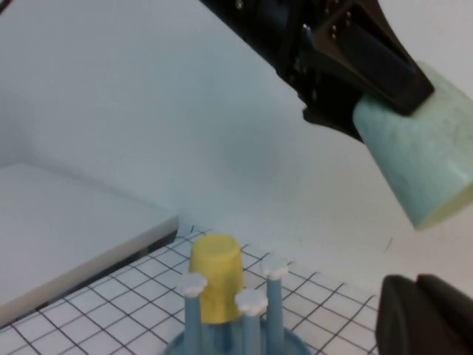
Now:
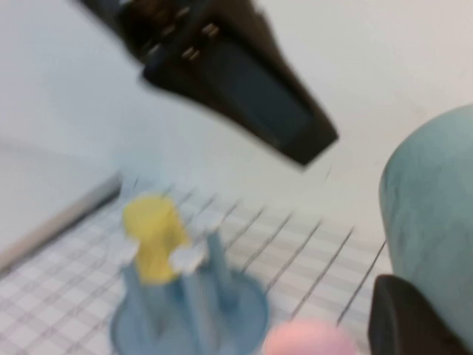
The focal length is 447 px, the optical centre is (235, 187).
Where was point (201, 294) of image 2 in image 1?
[260, 340]
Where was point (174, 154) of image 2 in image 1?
[231, 208]
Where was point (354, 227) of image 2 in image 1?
hidden
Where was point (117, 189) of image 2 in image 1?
[173, 234]
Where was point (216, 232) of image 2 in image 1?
[279, 279]
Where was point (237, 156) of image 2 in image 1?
[294, 216]
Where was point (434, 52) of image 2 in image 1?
out of view
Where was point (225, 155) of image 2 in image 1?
[282, 214]
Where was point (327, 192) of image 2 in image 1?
[383, 263]
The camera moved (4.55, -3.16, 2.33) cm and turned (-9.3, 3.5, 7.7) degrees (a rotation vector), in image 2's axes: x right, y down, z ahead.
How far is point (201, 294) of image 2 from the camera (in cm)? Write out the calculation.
In image 1: (260, 340)
Lens distortion: small
Without the rotation = (260, 340) rotated by (9.3, -3.5, -7.7) degrees = (247, 260)
Disparity in x = 247 - 201 = 46 px
Pixels from centre = 247 - 235 = 12 px
Depth = (focal length * move right - pixels from centre * move ahead) / disparity = (447 * 4.55 - 12 * 2.33) / 46 = (2033.85 - 27.96) / 46 = 2005.89 / 46 = 43.6 cm
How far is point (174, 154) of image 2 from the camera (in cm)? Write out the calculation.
In image 1: (231, 208)
Lens distortion: small
Without the rotation = (231, 208) rotated by (9.3, -3.5, -7.7) degrees = (202, 138)
Disparity in x = 202 - 174 = 28 px
Pixels from centre = 202 - 235 = -33 px
Depth = (focal length * move right - pixels from centre * move ahead) / disparity = (447 * 4.55 - (-33) * 2.33) / 28 = (2033.85 - (-76.89)) / 28 = 2110.74 / 28 = 75.4 cm
